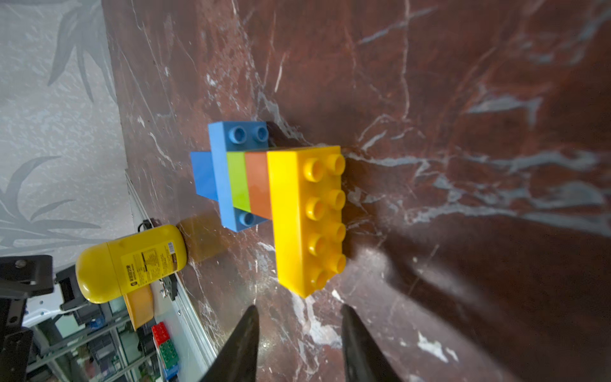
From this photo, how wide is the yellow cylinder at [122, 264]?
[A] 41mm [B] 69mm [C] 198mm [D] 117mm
B
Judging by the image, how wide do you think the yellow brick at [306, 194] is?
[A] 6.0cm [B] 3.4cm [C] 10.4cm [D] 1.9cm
B
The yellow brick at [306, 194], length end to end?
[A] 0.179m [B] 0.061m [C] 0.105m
B
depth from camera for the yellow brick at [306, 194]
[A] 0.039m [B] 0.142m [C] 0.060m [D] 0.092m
D
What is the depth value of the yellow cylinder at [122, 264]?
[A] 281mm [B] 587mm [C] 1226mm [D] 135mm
A
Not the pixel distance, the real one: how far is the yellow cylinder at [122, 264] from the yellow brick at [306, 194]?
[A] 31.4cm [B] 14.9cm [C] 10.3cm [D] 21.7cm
A
